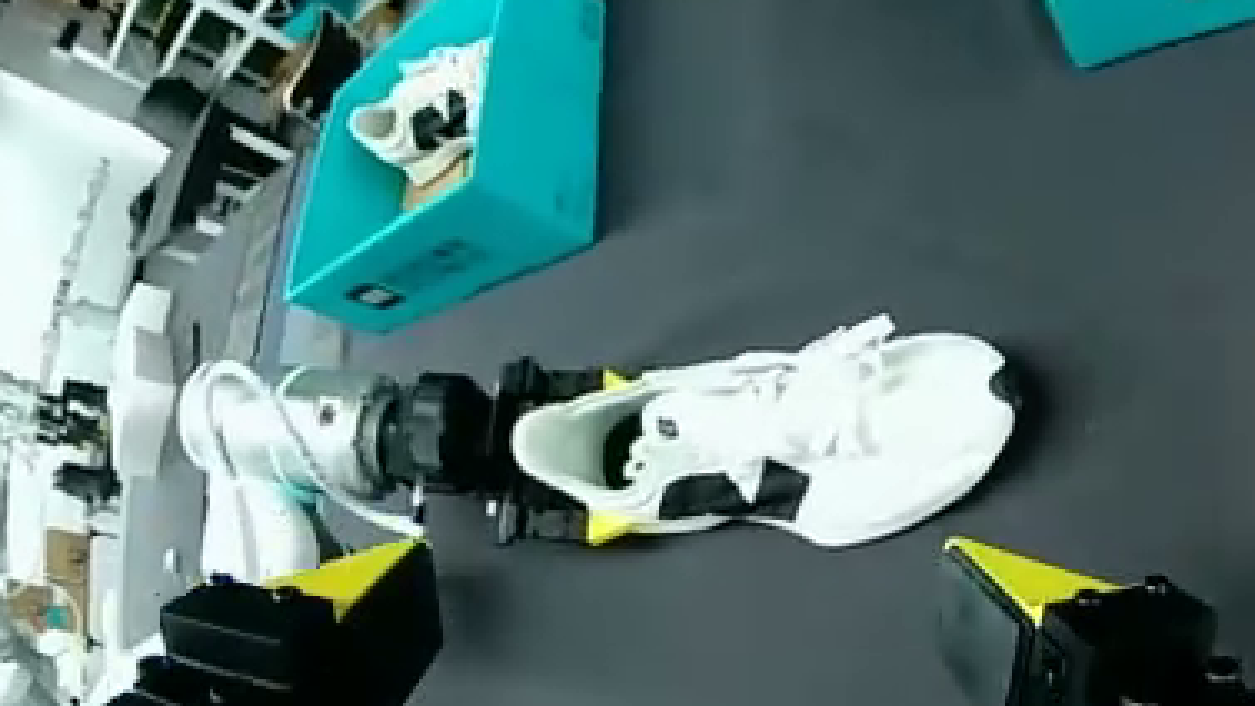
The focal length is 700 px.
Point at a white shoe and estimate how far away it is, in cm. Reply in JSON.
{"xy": [843, 441], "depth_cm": 34.1}
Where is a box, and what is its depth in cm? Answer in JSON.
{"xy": [377, 261], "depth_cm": 61.7}
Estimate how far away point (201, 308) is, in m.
1.546
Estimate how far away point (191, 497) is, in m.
1.217
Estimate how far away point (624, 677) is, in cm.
45.4
